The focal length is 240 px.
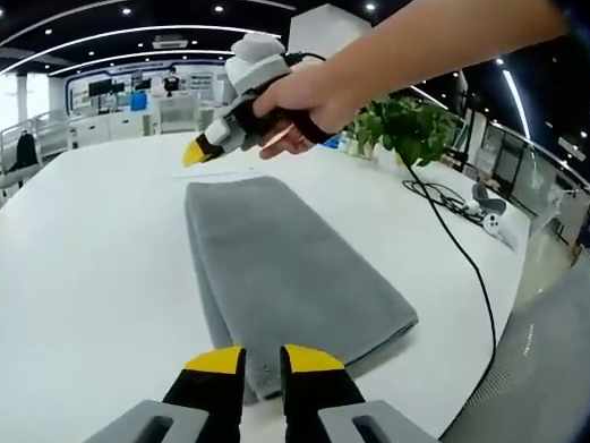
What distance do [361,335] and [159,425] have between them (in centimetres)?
17.1

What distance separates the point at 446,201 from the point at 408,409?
25.81 inches

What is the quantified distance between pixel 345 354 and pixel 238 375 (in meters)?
0.114

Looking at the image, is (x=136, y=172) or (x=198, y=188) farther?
(x=136, y=172)

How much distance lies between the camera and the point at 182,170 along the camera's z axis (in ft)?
1.669

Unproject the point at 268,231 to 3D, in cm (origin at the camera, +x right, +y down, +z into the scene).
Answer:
(-3.4, 1.3, 30.9)

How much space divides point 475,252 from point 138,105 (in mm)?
3632

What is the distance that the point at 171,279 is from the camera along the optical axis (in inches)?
8.73

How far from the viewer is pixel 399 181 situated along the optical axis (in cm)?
72.9

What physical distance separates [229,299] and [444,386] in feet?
0.739

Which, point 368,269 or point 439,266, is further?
point 439,266

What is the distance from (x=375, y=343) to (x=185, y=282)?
0.191m

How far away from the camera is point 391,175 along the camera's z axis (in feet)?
2.582

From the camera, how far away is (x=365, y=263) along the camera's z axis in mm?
276

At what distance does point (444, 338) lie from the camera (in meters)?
0.206

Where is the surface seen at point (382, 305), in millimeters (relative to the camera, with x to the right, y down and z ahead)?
(86, 79, 213)

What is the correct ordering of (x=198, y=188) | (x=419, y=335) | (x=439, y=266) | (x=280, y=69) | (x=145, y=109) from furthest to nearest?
(x=145, y=109)
(x=198, y=188)
(x=439, y=266)
(x=280, y=69)
(x=419, y=335)

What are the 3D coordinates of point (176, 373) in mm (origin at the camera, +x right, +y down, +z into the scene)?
(-88, 114, 138)

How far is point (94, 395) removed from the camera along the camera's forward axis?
0.305ft

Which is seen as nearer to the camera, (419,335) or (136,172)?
(419,335)

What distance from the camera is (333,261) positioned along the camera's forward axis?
0.897 feet

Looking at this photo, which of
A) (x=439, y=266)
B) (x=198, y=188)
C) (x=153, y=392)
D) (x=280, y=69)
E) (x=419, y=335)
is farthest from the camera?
(x=198, y=188)

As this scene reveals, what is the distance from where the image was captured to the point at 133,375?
123mm
